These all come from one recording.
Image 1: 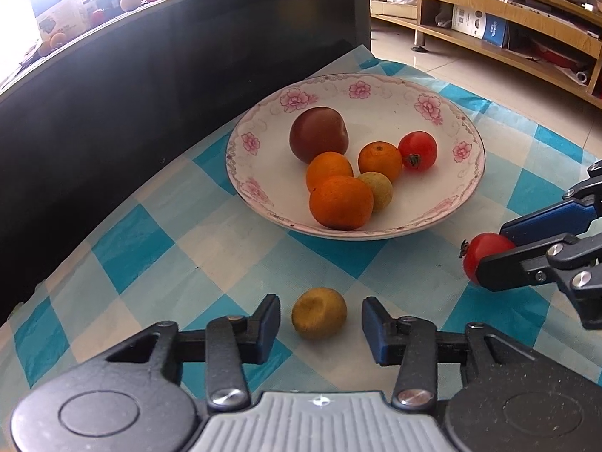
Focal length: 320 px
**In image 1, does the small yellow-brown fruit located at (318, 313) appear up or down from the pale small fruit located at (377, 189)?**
down

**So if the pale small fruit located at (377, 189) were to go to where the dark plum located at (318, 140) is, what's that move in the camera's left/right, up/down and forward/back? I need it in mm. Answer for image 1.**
left 35 mm, then up 37 mm, then forward 23 mm

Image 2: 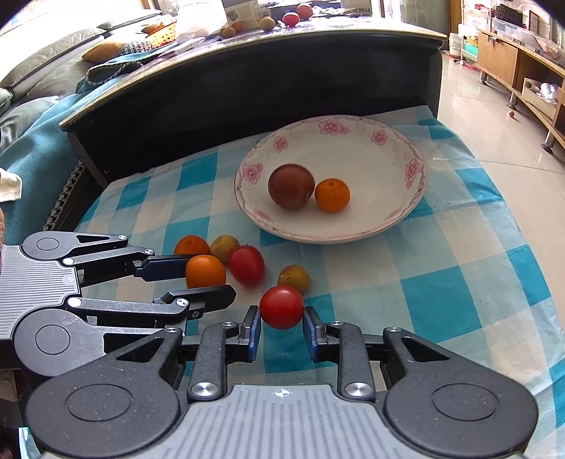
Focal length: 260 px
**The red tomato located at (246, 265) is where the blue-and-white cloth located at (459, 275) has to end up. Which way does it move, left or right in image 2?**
left

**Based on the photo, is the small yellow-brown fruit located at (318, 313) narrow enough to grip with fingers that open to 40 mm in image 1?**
yep

